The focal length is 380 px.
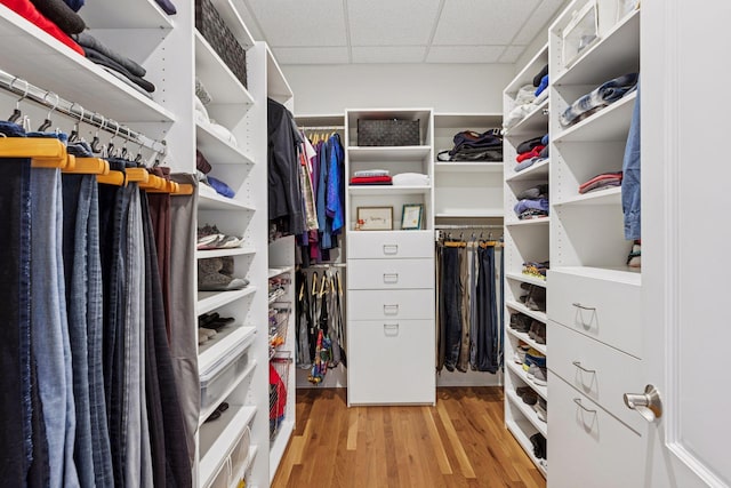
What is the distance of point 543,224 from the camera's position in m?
2.32

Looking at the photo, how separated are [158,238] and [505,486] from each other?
1.89 meters

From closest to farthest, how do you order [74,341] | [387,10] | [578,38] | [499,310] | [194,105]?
[74,341] → [194,105] → [578,38] → [387,10] → [499,310]

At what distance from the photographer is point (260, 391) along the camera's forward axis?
175cm

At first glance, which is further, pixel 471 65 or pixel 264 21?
pixel 471 65

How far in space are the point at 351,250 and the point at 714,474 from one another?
223 centimetres

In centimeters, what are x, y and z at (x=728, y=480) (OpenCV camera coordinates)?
(50, 32, 52)

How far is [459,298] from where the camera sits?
277 centimetres

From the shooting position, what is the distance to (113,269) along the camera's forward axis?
73 cm

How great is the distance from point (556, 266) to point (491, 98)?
1807 mm

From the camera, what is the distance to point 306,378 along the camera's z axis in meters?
3.05

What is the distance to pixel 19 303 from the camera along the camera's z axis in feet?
1.68

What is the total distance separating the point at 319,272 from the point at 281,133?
4.47 feet

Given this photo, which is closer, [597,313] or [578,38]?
[597,313]

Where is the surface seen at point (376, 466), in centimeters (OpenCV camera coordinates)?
(6, 117, 199)

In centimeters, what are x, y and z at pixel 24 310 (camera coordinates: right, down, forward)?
(-47, 9, 52)

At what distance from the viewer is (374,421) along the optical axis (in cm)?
248

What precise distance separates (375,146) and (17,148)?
239 centimetres

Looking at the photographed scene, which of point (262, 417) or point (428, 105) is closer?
point (262, 417)

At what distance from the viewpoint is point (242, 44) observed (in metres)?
1.76

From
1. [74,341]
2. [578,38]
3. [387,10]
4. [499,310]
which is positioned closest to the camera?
[74,341]

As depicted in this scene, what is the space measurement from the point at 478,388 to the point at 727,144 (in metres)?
2.83

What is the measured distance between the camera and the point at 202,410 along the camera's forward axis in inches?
47.8
